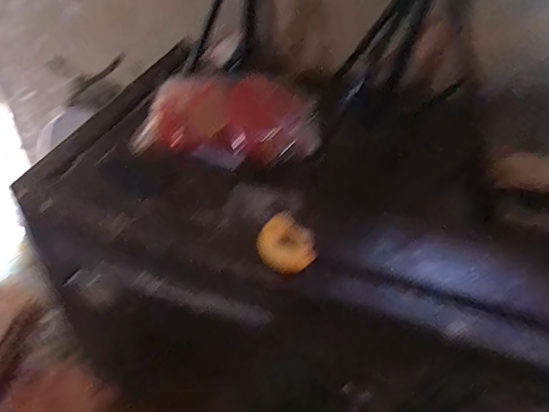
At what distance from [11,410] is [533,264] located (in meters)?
0.948

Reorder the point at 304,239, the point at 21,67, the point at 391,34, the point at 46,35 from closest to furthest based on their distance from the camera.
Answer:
the point at 304,239 < the point at 391,34 < the point at 46,35 < the point at 21,67

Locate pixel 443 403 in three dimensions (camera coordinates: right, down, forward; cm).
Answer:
(50.0, 58.7, 126.2)

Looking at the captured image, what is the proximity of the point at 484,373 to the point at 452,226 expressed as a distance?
2.909ft

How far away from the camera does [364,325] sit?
1.175m

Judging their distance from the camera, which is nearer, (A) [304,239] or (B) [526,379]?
(A) [304,239]

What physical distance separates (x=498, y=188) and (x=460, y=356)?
869 mm

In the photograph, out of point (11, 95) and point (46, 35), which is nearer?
point (46, 35)

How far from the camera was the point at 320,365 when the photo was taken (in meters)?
1.222

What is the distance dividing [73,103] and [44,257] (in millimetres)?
531

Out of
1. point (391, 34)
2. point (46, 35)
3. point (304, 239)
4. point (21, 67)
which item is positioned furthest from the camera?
point (21, 67)

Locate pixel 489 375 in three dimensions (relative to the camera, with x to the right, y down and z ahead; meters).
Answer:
(0.615, 0.487, 1.223)

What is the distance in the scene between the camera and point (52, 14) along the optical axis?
3.418 feet

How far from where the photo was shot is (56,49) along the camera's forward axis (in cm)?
108.6

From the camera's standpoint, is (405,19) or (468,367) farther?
(468,367)

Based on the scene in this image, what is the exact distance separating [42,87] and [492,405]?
1650mm

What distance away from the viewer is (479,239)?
55.7cm

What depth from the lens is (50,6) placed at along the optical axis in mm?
1025

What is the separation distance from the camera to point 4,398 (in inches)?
31.55

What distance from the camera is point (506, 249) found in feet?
1.801

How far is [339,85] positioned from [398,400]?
104.4cm

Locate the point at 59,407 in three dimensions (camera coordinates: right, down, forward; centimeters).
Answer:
(-44.3, 41.5, 82.9)

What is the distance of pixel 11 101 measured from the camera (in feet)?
4.259
